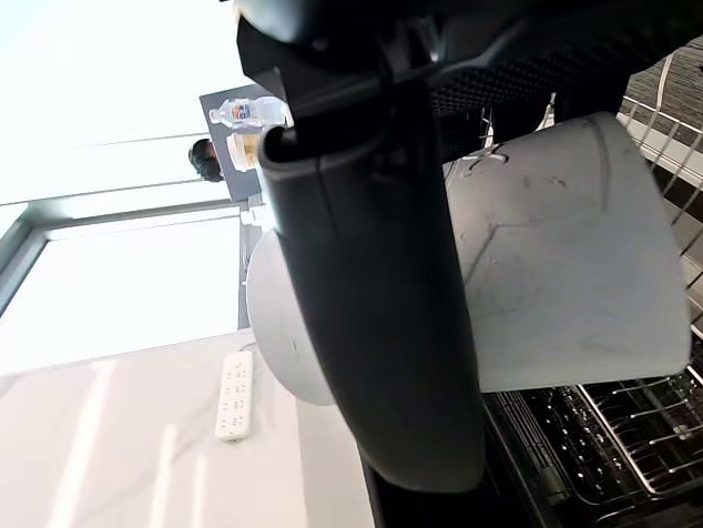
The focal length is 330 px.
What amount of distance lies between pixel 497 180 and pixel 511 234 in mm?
15

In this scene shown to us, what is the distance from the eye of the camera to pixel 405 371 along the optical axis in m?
0.07

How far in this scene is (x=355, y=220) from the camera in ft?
0.17

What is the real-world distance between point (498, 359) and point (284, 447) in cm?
77.2

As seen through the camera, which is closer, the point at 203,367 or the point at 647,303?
the point at 647,303

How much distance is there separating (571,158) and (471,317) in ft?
0.14

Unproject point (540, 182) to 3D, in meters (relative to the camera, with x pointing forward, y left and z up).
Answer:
(0.076, -0.044, 0.019)

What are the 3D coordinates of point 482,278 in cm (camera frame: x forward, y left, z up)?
(7.9, -3.1, -0.4)

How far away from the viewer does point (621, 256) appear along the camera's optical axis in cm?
6.8

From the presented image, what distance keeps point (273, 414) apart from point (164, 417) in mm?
255

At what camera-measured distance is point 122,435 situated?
75.6 cm

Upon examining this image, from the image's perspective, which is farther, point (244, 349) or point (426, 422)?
point (244, 349)

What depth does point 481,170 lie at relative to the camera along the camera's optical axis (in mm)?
86

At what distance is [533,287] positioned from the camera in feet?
0.25

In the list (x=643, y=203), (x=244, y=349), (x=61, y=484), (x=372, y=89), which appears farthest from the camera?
(x=244, y=349)

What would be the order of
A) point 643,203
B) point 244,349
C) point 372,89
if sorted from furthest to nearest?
point 244,349, point 643,203, point 372,89

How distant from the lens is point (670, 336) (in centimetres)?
7.0

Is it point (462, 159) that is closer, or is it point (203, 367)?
point (462, 159)

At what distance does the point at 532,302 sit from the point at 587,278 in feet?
0.04

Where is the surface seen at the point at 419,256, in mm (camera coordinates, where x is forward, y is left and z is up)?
(55, -11, 1)

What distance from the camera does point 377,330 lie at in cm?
6.2

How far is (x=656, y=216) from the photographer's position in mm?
67

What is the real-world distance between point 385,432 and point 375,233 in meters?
0.05
